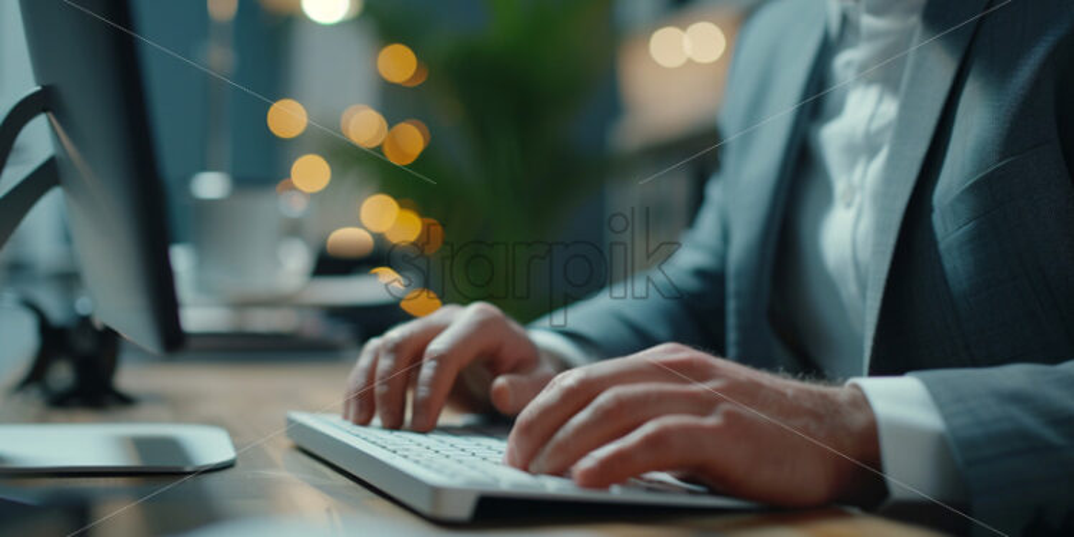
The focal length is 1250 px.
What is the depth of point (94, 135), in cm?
75.0
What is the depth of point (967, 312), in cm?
80.2
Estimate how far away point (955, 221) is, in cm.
79.6
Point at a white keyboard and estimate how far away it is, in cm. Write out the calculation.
Pixel: (468, 468)
Edges: (287, 434), (753, 507)
Apparent size = √((753 - 287)² + (507 - 434)²) = 472 px
Real size ≈ 23.0 cm
Distance = focal length × real size / apparent size = 1250 × 23.0 / 472 = 60.9 cm
